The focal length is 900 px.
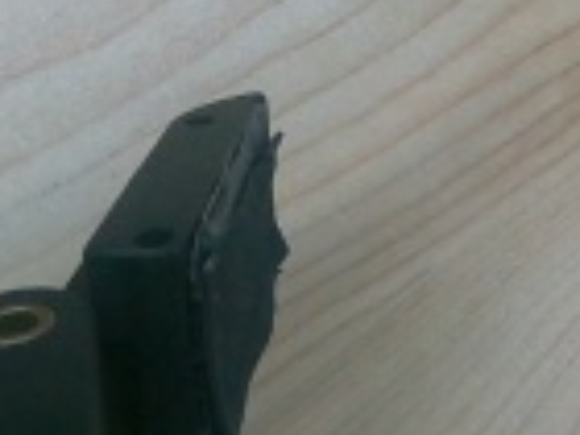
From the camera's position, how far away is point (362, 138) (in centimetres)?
16.1

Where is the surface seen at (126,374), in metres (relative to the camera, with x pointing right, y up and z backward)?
(-0.014, -0.014, -0.081)

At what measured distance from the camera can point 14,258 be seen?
0.159 metres

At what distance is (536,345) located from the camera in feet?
0.508

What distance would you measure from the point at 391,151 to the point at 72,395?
10.2cm

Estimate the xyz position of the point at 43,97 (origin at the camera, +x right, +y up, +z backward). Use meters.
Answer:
(-0.042, 0.021, -0.164)

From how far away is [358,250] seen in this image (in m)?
0.158

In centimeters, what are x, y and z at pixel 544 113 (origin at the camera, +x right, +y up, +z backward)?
(4.7, 1.9, -16.2)

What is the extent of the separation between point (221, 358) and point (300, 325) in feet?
0.244

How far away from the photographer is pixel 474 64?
163 mm

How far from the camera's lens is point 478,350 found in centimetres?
15.5

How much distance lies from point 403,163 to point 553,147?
0.092 ft

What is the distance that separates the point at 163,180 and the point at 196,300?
0.057 ft

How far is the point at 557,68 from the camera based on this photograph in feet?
0.535

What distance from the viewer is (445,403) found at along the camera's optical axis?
0.154m

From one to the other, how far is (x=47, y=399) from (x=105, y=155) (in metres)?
0.098

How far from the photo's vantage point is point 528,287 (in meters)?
0.156
